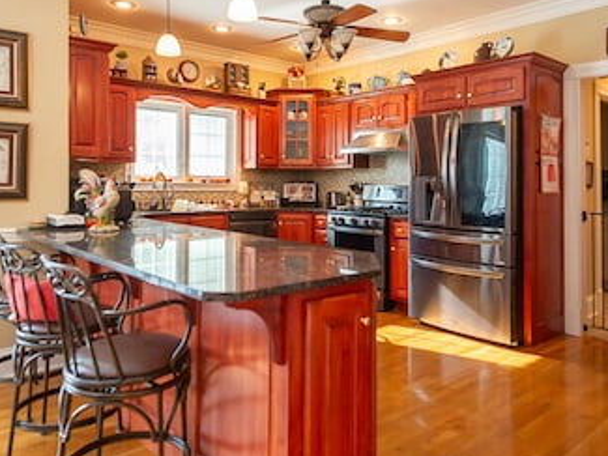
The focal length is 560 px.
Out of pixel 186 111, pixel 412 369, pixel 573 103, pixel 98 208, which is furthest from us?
pixel 186 111

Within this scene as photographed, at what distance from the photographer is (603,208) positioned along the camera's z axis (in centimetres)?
606

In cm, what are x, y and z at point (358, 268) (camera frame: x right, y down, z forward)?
(18, 14, 185)

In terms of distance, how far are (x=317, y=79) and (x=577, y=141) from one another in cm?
341

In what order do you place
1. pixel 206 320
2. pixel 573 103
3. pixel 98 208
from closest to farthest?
pixel 206 320 < pixel 98 208 < pixel 573 103

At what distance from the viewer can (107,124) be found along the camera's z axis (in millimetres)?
4970

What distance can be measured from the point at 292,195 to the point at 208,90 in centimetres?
159

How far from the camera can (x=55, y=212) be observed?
3759mm

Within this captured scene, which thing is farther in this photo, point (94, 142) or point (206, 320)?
point (94, 142)

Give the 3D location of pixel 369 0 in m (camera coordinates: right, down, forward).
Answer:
(0.55, -1.93, 4.84)

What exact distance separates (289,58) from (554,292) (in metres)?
4.07

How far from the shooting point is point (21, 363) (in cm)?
257

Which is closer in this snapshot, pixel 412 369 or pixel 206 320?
pixel 206 320

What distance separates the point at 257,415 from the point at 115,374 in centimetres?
48

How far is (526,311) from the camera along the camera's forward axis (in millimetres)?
4281

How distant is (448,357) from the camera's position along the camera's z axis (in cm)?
398

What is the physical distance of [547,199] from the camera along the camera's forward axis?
4.50m

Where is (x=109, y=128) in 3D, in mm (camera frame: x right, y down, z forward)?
(-1768, -900, 5063)

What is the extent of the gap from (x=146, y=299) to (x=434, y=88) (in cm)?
339

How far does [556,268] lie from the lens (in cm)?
461

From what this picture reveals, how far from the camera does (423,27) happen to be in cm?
553

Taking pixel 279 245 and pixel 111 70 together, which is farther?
pixel 111 70

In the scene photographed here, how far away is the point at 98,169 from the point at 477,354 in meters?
3.93
